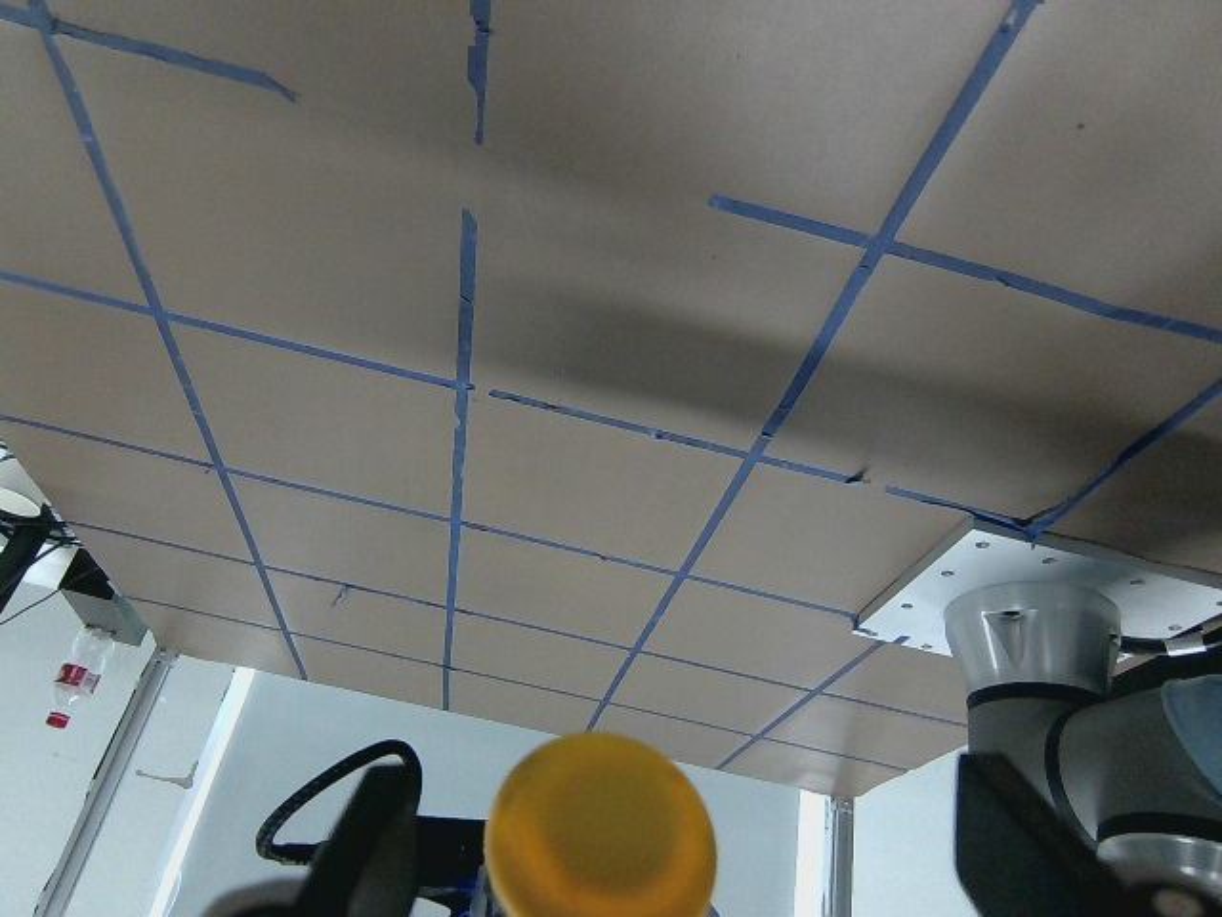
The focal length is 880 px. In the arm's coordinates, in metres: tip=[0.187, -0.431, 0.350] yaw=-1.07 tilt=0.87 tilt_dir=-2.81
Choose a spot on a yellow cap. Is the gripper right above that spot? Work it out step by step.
Yellow cap: at (600, 830)
Going straight down, the gripper lands: above the image
Gap right in the image ≈ -0.013 m
Gap up in the image ≈ 0.013 m (measured parallel to the ground, though from here the point appears below the landing spot)
Image right, in the arm's axes = (cos(yaw), sin(yaw)) = (cos(-1.07), sin(-1.07)) = (0.480, -0.877)
Image up, in the arm's axes = (-sin(yaw), cos(yaw)) = (0.877, 0.480)
Move = gap right × image right + gap up × image up = -0.013 × (0.480, -0.877) + 0.013 × (0.877, 0.480) = (0.005, 0.018) m
Target = tip + move = (0.187, -0.431) + (0.005, 0.018) = (0.192, -0.413) m
Distance to move = √(0.005² + 0.018²) = 0.019 m
Lined up (within 0.02 m)? 0.019 < 0.02, so yes
